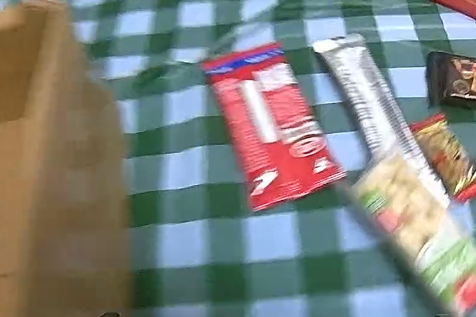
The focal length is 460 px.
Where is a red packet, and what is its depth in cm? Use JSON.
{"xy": [278, 140], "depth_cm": 31.3}
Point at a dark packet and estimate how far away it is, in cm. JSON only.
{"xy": [473, 82], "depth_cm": 31.7}
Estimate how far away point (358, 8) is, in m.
0.365
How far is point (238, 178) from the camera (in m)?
0.309
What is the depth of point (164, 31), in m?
0.372
